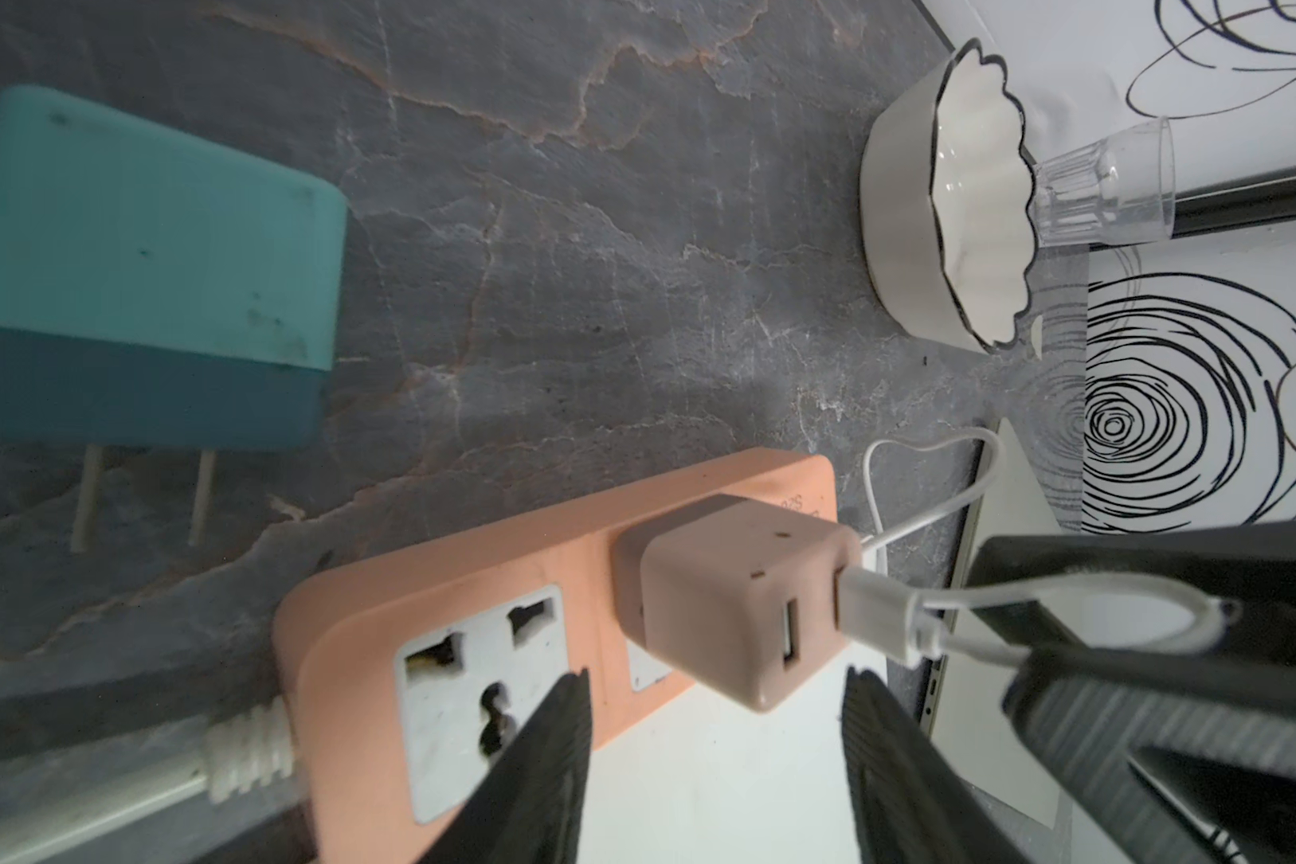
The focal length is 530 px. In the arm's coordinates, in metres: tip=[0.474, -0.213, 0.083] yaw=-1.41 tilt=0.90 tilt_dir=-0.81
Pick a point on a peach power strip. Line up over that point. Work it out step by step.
Peach power strip: pixel (340, 636)
Going straight down, the gripper lands at: (585, 624)
Offset right in the image ~ -0.047 m
Offset up in the image ~ 0.012 m, after correcting for the viewing angle (in raw pixels, the point is below the landing spot)
Image right, in the arm's axes = (cos(yaw), sin(yaw)) = (cos(-1.41), sin(-1.41)) = (0.160, -0.987)
Image up, in the arm's axes = (-sin(yaw), cos(yaw)) = (0.987, 0.160)
Move = offset right * image right + offset up * image up = -0.047 * (0.160, -0.987) + 0.012 * (0.987, 0.160) = (0.004, 0.048) m
Goal = tip + move = (0.474, -0.213) + (0.004, 0.048) = (0.478, -0.165) m
Length of the move = sqrt(0.004**2 + 0.048**2) = 0.048 m
Lined up before moving (within 0.02 m)? 0.048 >= 0.02, so no
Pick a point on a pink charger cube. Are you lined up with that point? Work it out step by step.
Pink charger cube: pixel (741, 596)
Going straight down, the gripper lands at: (585, 624)
Offset right in the image ~ 0.006 m
Offset up in the image ~ 0.015 m
Image right, in the arm's axes = (cos(yaw), sin(yaw)) = (cos(-1.41), sin(-1.41)) = (0.160, -0.987)
Image up, in the arm's axes = (-sin(yaw), cos(yaw)) = (0.987, 0.160)
Move = offset right * image right + offset up * image up = 0.006 * (0.160, -0.987) + 0.015 * (0.987, 0.160) = (0.016, -0.004) m
Goal = tip + move = (0.474, -0.213) + (0.016, -0.004) = (0.490, -0.217) m
Length of the move = sqrt(0.016**2 + (-0.004)**2) = 0.016 m
Lined up (within 0.02 m)? 0.016 < 0.02, so yes
